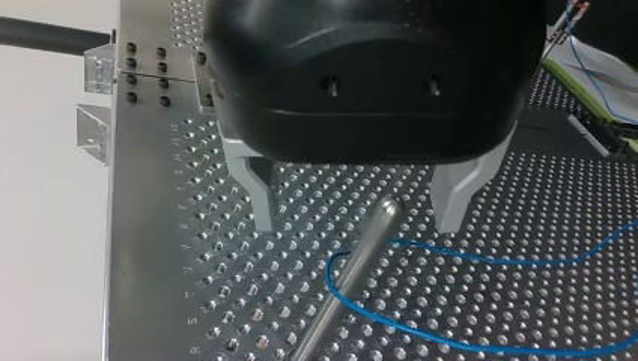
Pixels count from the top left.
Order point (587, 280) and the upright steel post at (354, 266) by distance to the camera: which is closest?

upright steel post at (354, 266)

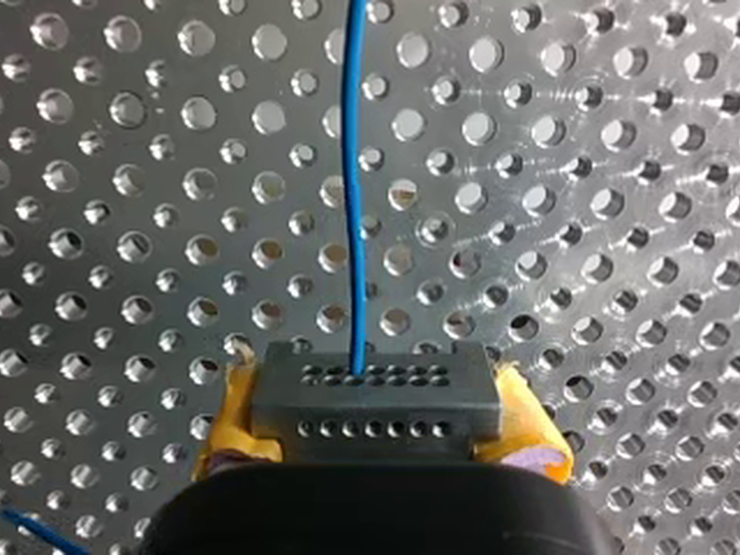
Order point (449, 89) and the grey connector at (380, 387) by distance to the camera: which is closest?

grey connector at (380, 387)

